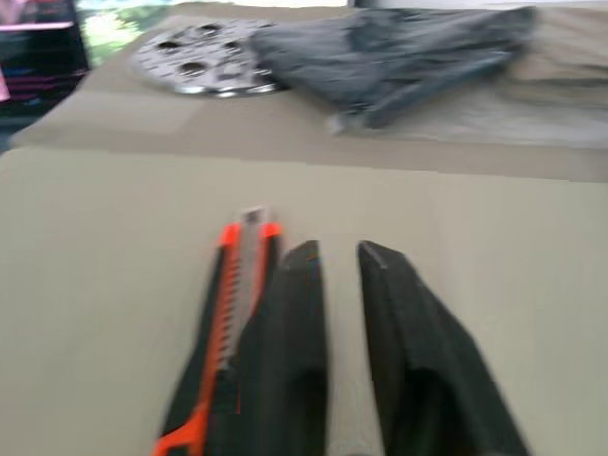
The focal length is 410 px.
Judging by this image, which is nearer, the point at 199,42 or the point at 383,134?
the point at 383,134

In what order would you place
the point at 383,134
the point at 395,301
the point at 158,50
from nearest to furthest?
the point at 395,301 → the point at 383,134 → the point at 158,50

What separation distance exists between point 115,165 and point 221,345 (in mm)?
177

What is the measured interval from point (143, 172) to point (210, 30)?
269 mm

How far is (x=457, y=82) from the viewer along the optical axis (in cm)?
33.6

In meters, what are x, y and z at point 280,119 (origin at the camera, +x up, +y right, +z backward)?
(0.085, -0.018, -0.320)

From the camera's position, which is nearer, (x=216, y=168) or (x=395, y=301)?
(x=395, y=301)

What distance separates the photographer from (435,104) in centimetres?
33.4

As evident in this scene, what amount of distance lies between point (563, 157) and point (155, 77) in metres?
0.341

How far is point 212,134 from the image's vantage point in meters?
0.305

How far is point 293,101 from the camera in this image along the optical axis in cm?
34.3

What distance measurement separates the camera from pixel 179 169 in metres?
0.268

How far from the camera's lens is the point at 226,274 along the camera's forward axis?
0.180 metres

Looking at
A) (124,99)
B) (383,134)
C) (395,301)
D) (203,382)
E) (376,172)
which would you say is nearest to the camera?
(395,301)

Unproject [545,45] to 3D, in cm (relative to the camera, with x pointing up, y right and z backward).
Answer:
(17.0, 22.5, -37.5)

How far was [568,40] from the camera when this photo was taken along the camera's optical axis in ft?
1.240

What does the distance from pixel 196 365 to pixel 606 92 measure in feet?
1.240

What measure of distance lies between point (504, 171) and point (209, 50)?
311 mm

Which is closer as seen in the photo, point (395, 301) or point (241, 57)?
point (395, 301)

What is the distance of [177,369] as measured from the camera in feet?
0.514

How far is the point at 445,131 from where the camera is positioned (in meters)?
0.302

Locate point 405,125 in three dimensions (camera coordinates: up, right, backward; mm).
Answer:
(78, 77, -309)

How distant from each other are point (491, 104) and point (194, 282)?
280 mm
